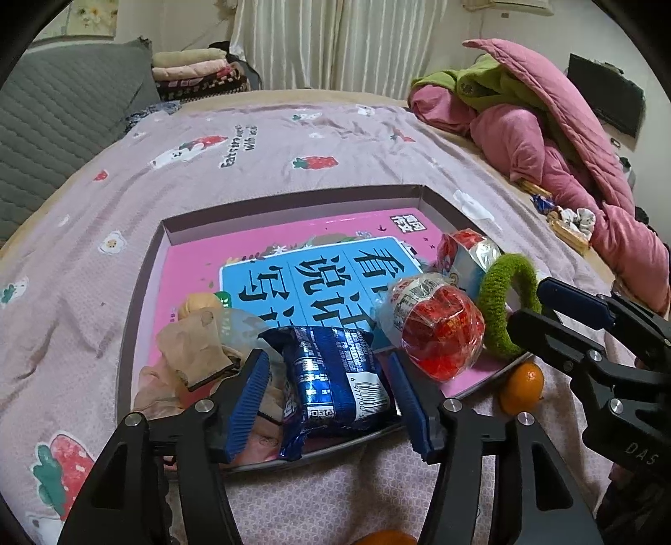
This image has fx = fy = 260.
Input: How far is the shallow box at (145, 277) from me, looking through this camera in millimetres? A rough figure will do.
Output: 168
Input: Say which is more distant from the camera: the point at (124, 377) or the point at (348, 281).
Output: point at (348, 281)
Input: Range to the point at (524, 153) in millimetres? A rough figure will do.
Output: 406
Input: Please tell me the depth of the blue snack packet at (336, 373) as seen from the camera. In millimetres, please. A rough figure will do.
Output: 110
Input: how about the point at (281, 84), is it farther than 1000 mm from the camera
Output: Yes.
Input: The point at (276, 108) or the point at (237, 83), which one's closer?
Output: point at (276, 108)
